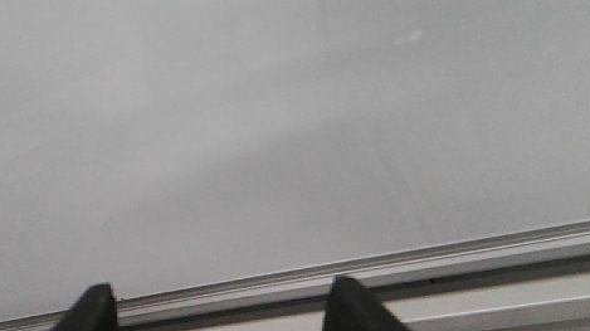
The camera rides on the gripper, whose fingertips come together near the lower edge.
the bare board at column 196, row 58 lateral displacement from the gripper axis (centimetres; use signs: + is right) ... -0.9
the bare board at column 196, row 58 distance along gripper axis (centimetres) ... 12.5
